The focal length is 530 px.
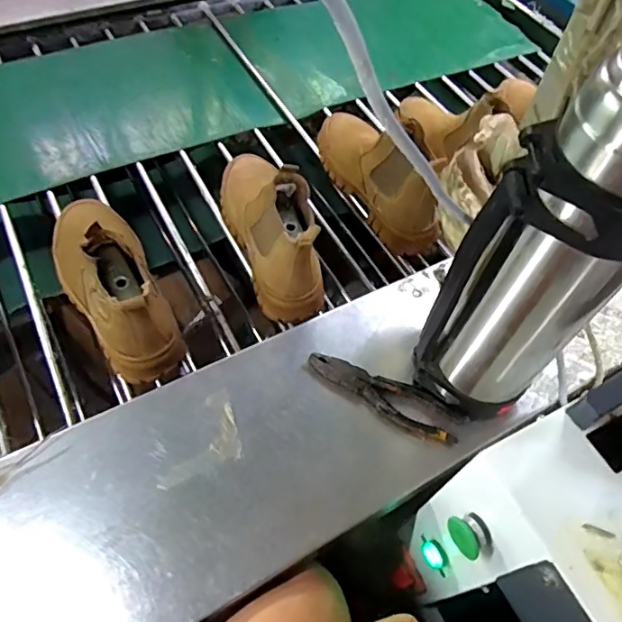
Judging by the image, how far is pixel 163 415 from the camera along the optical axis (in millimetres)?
595

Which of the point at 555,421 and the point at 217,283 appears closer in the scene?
the point at 555,421

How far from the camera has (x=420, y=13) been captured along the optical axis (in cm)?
136.1

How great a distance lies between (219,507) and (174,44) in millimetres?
938

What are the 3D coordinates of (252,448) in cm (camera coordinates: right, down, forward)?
(-6.4, 15.2, 58.1)

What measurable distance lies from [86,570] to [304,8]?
1.274 metres

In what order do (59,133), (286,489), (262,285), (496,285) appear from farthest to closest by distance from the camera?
(59,133)
(262,285)
(286,489)
(496,285)

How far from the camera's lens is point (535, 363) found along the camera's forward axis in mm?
530

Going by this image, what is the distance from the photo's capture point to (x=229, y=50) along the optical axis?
1.125 meters

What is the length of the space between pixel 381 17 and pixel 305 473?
3.953 ft

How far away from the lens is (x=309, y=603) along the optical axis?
0.510 m

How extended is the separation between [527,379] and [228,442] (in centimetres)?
32.8

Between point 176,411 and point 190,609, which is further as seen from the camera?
point 176,411

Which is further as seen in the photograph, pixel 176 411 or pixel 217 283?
pixel 217 283

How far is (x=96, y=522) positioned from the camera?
1.721ft

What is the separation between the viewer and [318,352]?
64.7cm

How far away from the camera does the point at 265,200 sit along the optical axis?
2.239 ft

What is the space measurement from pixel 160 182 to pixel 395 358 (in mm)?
871

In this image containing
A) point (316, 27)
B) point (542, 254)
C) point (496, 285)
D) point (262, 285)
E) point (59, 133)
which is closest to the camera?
point (542, 254)

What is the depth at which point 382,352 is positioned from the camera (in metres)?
0.672

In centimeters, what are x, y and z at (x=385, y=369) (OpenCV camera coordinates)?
(9.4, 7.3, 66.5)

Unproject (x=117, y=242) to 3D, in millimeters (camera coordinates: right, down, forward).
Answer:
(-212, -76, 577)

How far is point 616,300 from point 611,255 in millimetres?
438
